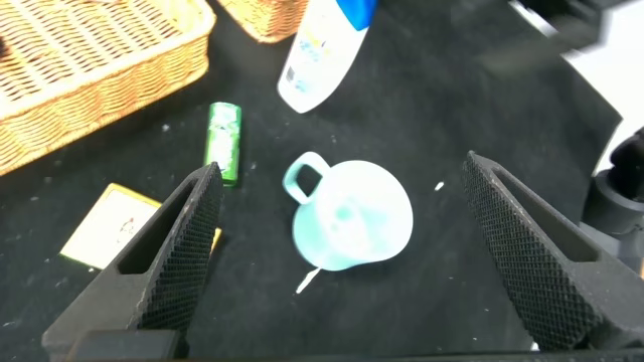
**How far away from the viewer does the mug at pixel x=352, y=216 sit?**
Looks like 0.240 m.

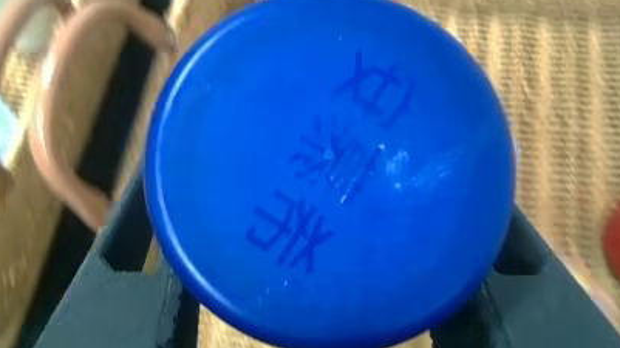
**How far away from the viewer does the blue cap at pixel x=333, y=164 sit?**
Looks like 0.068 m.

